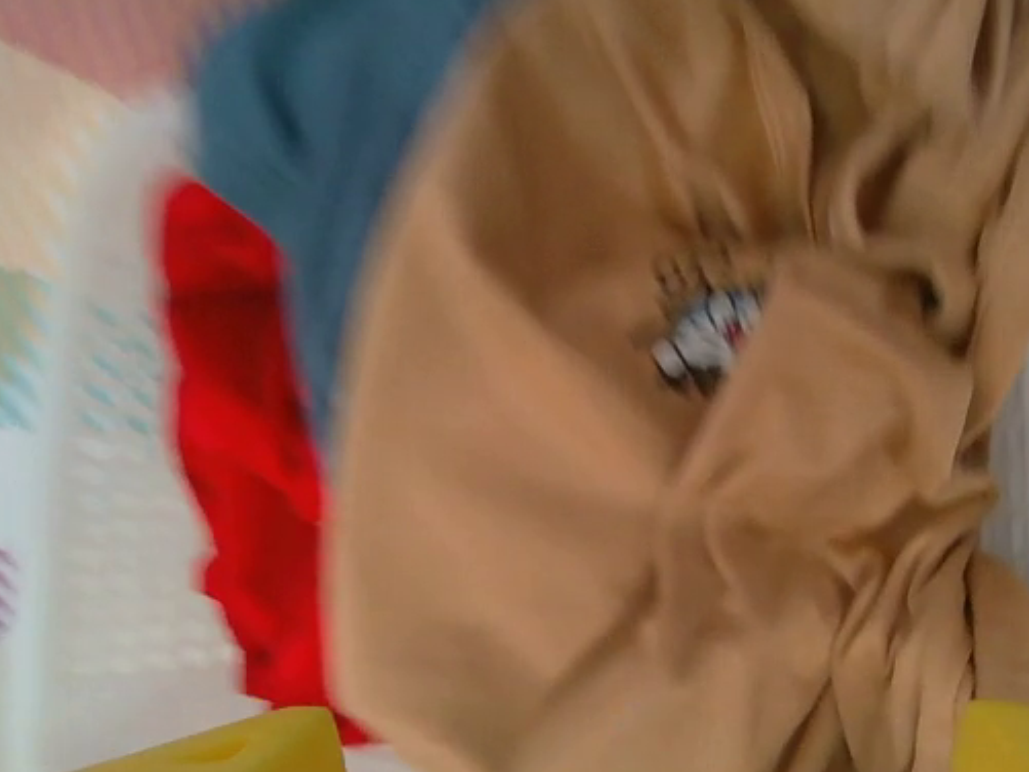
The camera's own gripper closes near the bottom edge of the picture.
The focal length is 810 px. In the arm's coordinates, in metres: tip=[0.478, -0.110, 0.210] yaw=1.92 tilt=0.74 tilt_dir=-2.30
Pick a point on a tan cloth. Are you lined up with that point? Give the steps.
Tan cloth: at (684, 625)
Where the gripper would land, going straight down: (816, 668)
Gap right in the picture ≈ -0.025 m
Gap up in the picture ≈ 0.010 m
Picture right, in the arm's axes = (cos(yaw), sin(yaw)) = (cos(1.92), sin(1.92)) = (-0.342, 0.940)
Picture up, in the arm's axes = (-sin(yaw), cos(yaw)) = (-0.940, -0.342)
Move = gap right * picture right + gap up * picture up = -0.025 * (-0.342, 0.940) + 0.010 * (-0.940, -0.342) = (-0.001, -0.027) m
Goal = tip + move = (0.478, -0.110) + (-0.001, -0.027) = (0.477, -0.137) m
Length of the move = sqrt((-0.001)^2 + (-0.027)^2) = 0.027 m
Lined up (within 0.02 m)? 0.027 >= 0.02, so no
